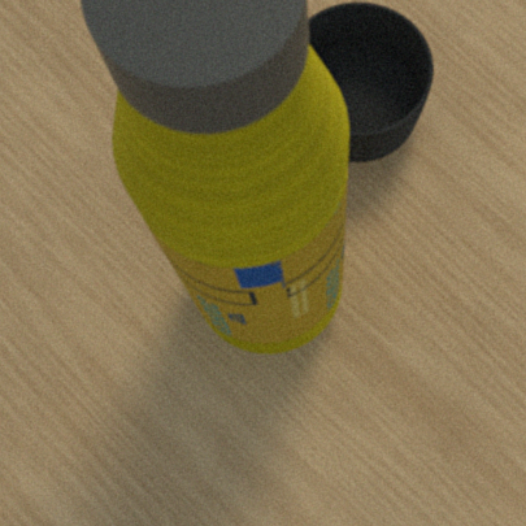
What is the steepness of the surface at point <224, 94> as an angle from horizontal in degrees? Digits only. 90
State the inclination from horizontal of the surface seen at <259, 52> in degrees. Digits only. 0
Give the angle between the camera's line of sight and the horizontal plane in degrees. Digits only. 71
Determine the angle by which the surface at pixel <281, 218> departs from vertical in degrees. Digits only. 18
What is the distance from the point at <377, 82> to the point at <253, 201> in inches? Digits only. 5
